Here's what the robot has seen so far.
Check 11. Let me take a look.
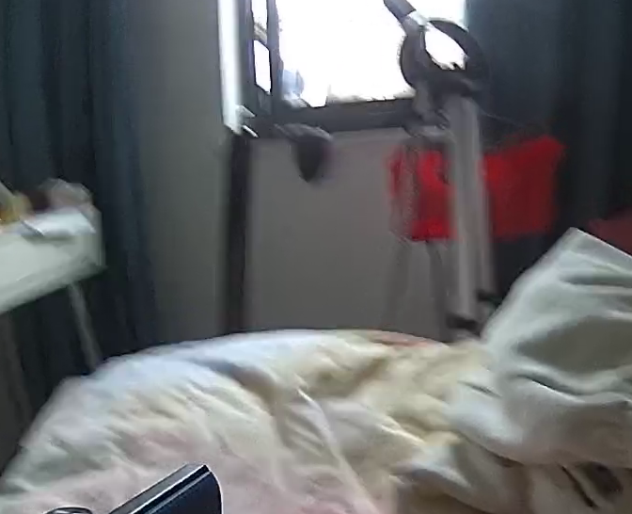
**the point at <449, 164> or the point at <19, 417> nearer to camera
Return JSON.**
{"answer": "point at <449, 164>"}

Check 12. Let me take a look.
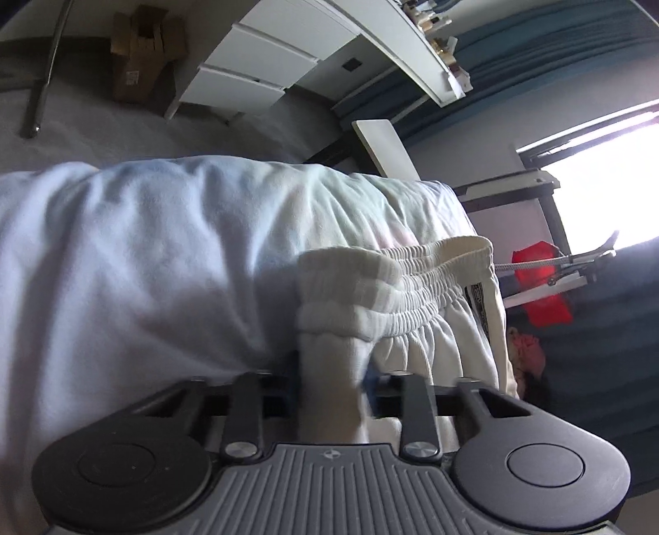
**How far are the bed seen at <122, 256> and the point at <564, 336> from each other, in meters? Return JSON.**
{"answer_m": 1.81}

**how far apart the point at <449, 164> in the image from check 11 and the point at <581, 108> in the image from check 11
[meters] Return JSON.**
{"answer_m": 0.56}

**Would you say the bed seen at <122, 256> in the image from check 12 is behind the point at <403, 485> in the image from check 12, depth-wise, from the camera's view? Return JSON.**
{"answer": true}

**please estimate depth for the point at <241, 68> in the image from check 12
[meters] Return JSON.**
{"answer_m": 0.75}

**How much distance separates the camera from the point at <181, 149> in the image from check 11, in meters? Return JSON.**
{"answer_m": 2.01}

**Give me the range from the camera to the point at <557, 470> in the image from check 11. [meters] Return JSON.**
{"answer_m": 0.42}

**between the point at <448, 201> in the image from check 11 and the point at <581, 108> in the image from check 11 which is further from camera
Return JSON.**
{"answer": "point at <581, 108> in the image from check 11"}

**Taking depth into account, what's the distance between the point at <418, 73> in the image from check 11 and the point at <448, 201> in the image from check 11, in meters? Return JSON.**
{"answer_m": 0.27}

